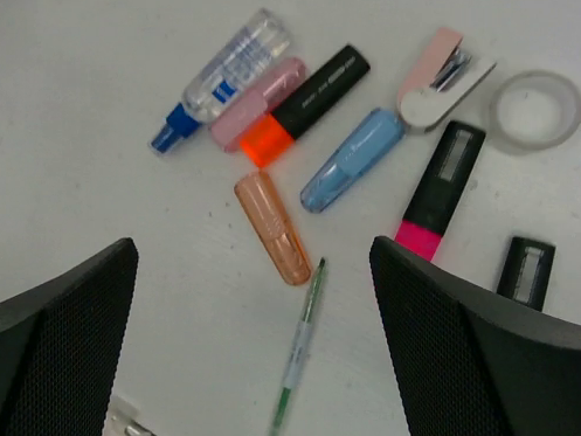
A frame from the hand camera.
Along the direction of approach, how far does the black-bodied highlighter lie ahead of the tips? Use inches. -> 2.1 inches
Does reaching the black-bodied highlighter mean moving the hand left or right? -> right
